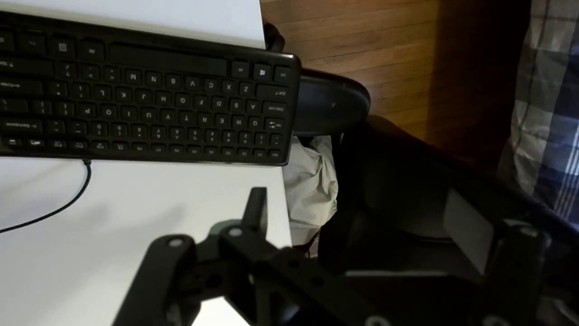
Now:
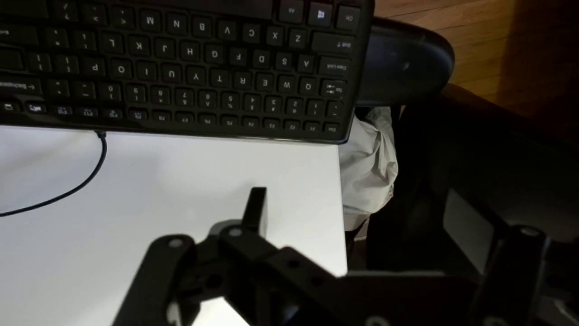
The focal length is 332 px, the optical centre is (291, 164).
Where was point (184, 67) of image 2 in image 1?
[159, 110]
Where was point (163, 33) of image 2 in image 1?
[142, 86]
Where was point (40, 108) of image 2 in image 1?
[39, 143]
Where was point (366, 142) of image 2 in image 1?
[310, 165]
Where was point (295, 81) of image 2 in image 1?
[245, 119]
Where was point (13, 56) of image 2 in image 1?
[21, 103]
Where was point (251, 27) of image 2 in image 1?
[210, 81]
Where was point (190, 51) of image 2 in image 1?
[163, 98]
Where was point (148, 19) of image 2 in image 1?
[131, 75]
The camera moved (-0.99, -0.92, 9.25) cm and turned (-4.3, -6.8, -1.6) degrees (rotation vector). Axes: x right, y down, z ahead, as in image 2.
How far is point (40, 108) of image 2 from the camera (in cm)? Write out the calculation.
Same point in image 1: (39, 143)
Lens distortion: small
Corrected for the turn = (39, 143) rotated by (4.3, 6.8, 1.6) degrees = (96, 114)
Shift in x = 96 - 40 = 56 px
Pixels from centre = 96 - 291 = -195 px
Depth = (focal length × move right - pixels from centre × move ahead) / shift = (332 × (-0.99) - (-195) × 9.25) / 56 = (-328.68 - (-1803.75)) / 56 = 1475.07 / 56 = 26.3 cm
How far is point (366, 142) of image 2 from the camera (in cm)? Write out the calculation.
Same point in image 1: (310, 165)
Lens distortion: small
Corrected for the turn = (310, 165) rotated by (4.3, 6.8, 1.6) degrees = (350, 141)
Shift in x = 350 - 366 = -16 px
Pixels from centre = 350 - 291 = 59 px
Depth = (focal length × move right - pixels from centre × move ahead) / shift = (332 × (-0.99) - 59 × 9.25) / (-16) = (-328.68 - 545.75) / (-16) = -874.43 / (-16) = 54.7 cm
